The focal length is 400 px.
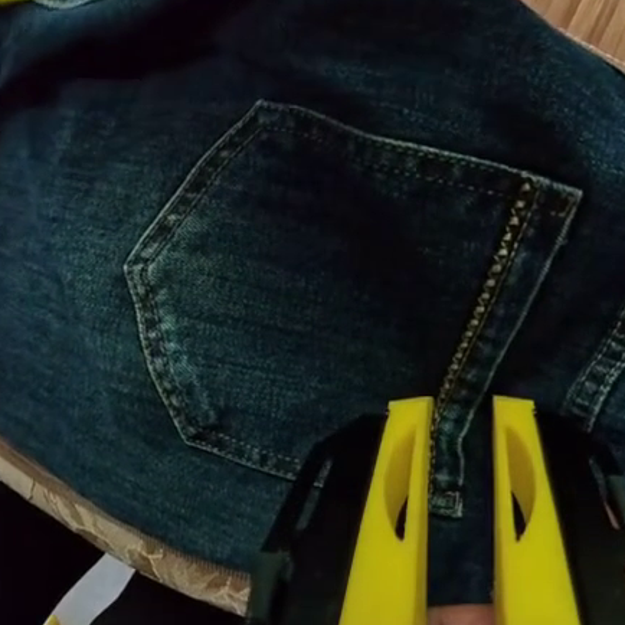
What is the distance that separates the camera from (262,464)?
158 mm

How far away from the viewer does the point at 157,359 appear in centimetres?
16.4

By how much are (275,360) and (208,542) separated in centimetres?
9.2

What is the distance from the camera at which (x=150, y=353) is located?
6.46 inches

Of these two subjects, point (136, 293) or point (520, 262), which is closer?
point (520, 262)

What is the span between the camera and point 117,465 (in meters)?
0.176

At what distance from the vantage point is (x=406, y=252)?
5.21 inches

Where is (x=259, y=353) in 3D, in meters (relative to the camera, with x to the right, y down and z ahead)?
(-0.020, 0.015, 0.154)

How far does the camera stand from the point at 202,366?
16.0 cm

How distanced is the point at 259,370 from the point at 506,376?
3.59 inches

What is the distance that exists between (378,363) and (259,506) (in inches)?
3.14

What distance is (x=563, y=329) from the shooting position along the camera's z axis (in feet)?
0.378

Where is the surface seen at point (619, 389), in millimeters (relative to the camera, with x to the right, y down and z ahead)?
(100, 21, 104)

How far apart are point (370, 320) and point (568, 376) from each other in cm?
7.2

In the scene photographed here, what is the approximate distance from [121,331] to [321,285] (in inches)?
3.41

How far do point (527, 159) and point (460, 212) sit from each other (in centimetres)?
2.7

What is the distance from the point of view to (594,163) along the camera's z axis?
10.2cm

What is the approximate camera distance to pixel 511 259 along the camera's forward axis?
118 mm

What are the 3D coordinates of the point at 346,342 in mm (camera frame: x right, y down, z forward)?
(12, 10, 145)
